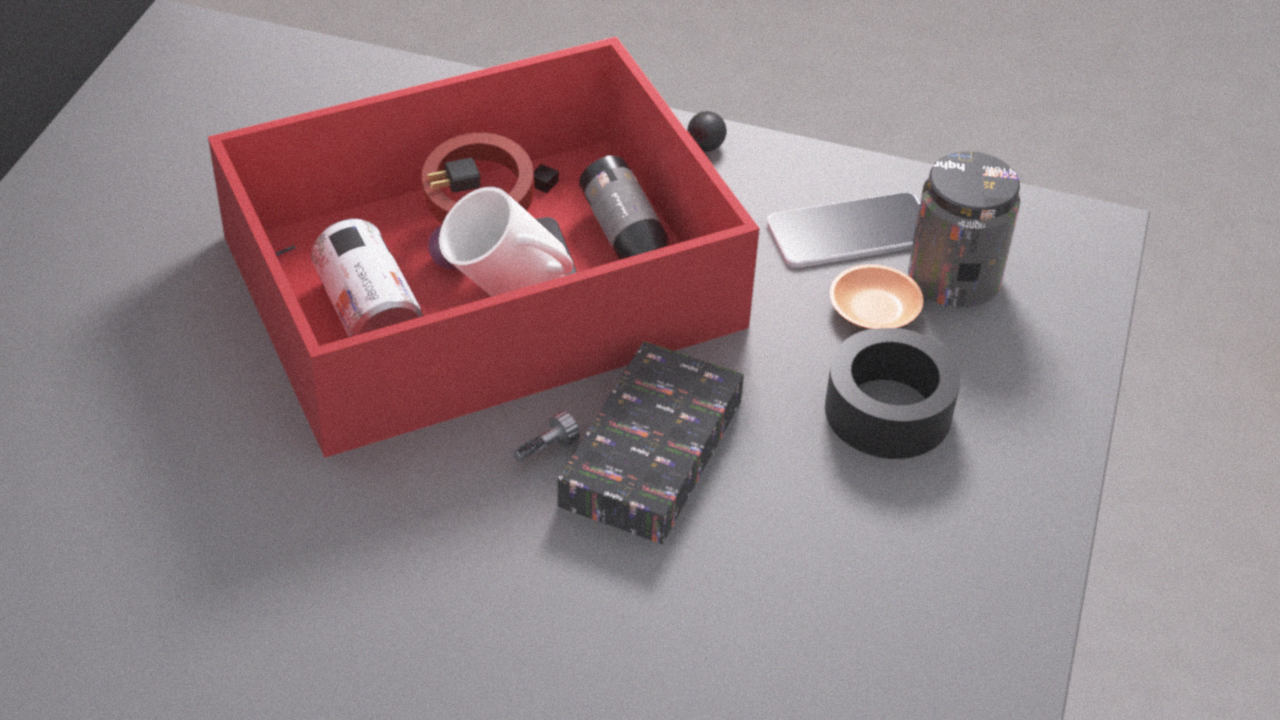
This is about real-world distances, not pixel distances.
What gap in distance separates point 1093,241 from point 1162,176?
166.1 centimetres

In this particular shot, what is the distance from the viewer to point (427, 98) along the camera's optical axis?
1.740 metres

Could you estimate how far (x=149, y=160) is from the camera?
183.4 centimetres

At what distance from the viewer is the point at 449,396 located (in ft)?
5.205

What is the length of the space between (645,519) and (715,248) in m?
0.252

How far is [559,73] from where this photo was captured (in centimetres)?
178.8

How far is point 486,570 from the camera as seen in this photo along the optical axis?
4.901ft

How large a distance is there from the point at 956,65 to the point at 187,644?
2.471 metres

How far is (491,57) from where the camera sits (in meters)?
3.547

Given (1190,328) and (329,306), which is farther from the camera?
(1190,328)

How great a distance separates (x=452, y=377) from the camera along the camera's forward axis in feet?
5.158

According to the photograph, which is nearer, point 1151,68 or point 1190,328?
point 1190,328

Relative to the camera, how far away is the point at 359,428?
156.5cm

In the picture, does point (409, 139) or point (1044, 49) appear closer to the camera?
point (409, 139)

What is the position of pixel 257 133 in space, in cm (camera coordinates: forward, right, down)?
(168.3, -34.3, -20.3)

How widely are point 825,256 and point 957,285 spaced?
0.429 feet

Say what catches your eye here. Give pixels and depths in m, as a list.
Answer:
- jar [964, 229]: 1.652 m
- bolt [557, 432]: 1.574 m

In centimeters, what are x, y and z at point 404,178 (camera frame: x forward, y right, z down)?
(179.3, -22.5, -17.3)
